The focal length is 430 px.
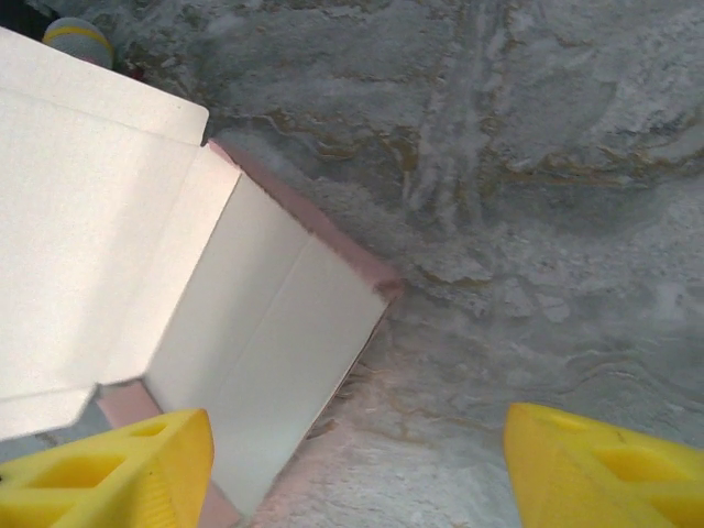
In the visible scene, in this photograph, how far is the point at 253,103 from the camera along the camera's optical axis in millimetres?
313

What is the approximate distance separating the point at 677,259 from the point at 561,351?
0.06 m

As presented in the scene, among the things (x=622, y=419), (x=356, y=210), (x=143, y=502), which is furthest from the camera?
(x=356, y=210)

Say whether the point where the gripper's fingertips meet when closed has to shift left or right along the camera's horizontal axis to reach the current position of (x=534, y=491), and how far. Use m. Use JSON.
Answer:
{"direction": "right", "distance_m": 0.033}

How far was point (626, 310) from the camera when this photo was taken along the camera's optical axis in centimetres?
19.5

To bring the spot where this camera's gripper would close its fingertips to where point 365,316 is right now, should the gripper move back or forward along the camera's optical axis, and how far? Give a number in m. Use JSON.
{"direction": "forward", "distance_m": 0.138}

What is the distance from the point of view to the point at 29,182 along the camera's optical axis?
19.9cm

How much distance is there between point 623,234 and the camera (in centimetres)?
19.9

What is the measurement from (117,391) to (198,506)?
0.27 meters

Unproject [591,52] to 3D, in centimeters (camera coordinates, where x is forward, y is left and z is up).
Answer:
(21.4, -12.0, 10.7)

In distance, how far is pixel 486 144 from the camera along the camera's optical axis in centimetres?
23.3

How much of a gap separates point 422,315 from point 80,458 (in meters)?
0.19

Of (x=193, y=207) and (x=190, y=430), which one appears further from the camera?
(x=193, y=207)

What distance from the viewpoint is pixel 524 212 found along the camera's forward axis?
0.22 metres

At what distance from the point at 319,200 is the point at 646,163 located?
0.18 metres

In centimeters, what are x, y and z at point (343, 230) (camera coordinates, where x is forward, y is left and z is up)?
(26.7, 0.6, 2.1)

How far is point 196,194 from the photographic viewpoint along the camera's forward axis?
0.27m

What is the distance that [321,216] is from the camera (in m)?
0.27

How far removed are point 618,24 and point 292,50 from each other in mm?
200

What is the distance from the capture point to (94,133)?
205mm

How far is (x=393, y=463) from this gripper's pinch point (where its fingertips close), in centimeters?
16.1

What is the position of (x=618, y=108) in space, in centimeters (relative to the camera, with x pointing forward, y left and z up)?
(20.6, -12.8, 7.6)

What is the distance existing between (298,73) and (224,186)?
0.10 m

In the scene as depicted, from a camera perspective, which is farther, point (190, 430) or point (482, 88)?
point (482, 88)

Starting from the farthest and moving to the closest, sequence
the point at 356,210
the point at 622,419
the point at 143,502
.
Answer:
1. the point at 356,210
2. the point at 622,419
3. the point at 143,502

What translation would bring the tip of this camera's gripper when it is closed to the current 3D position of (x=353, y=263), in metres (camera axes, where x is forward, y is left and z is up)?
(0.146, 0.001, 0.036)
